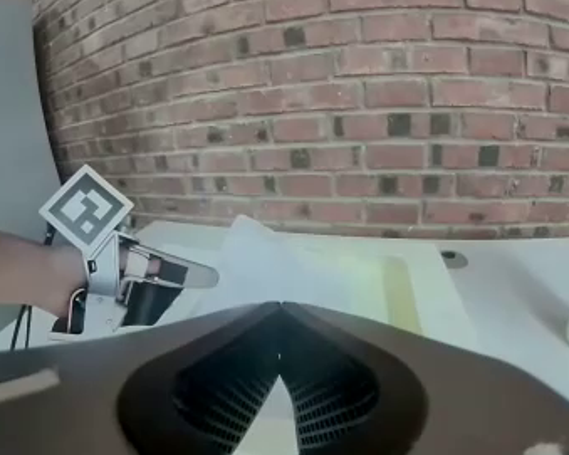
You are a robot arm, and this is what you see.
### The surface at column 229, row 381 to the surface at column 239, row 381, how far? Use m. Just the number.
0.007

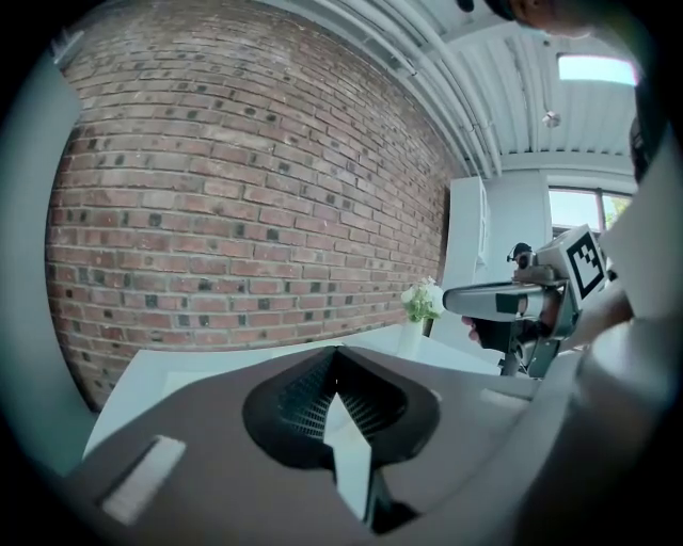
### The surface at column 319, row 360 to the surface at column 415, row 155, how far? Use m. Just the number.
1.300

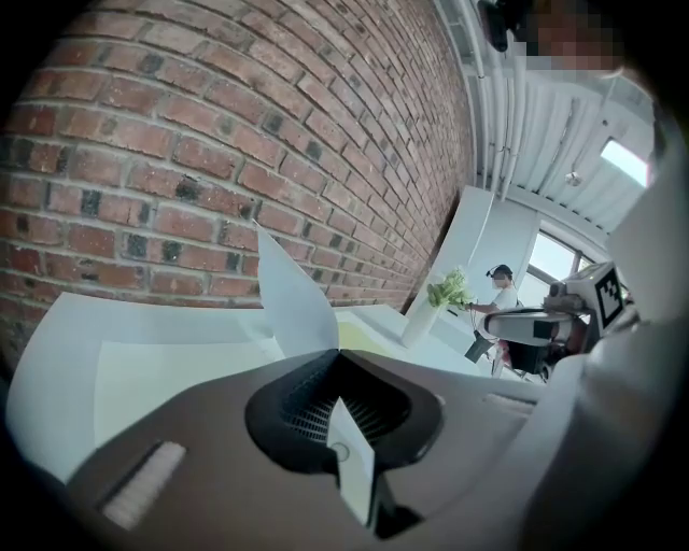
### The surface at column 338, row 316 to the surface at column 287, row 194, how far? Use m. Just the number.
0.325

